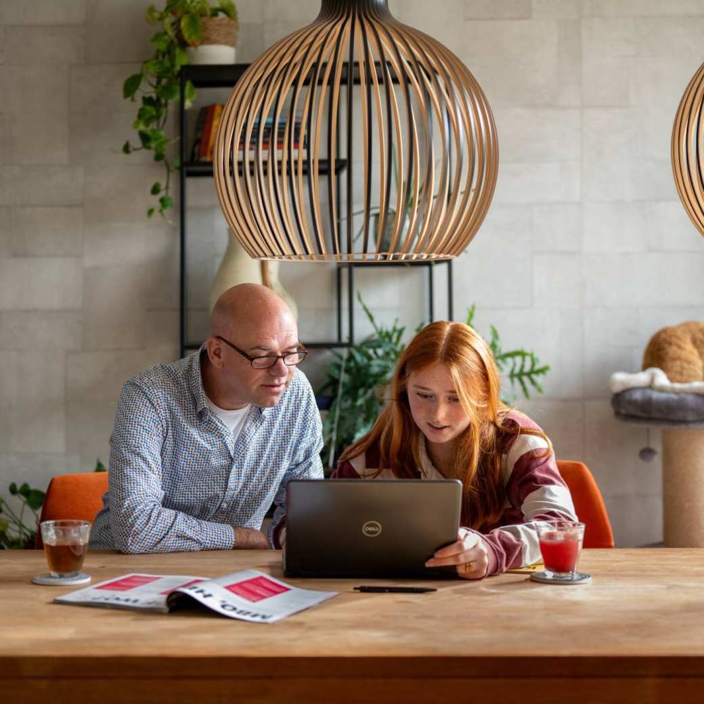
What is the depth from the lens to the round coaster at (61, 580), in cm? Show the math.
Edges: (32, 579), (90, 579)
Physical size parallel to the image plane ≈ 10.4 cm
Apparent size = 90 - 32 = 58 px
Focal length ≈ 960 px
Distance from the camera = focal length · physical size / apparent size = 960 · 10.4 / 58 = 172.1 cm
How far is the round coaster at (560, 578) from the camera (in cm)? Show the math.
Edges: (529, 577), (590, 579)
Physical size parallel to the image plane ≈ 10.9 cm
Apparent size = √((590 - 529)² + (579 - 577)²) = 61 px
Distance from the camera = focal length · physical size / apparent size = 960 · 10.9 / 61 = 171.5 cm
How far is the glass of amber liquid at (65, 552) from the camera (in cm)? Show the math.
Edges: (65, 519), (65, 578)
Physical size parallel to the image plane ≈ 10.4 cm
Apparent size = 578 - 519 = 59 px
Distance from the camera = focal length · physical size / apparent size = 960 · 10.4 / 59 = 169.2 cm
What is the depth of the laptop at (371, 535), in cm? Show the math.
Edges: (283, 526), (459, 526)
Physical size parallel to the image plane ≈ 31.0 cm
Apparent size = 459 - 283 = 176 px
Distance from the camera = focal length · physical size / apparent size = 960 · 31.0 / 176 = 169.1 cm
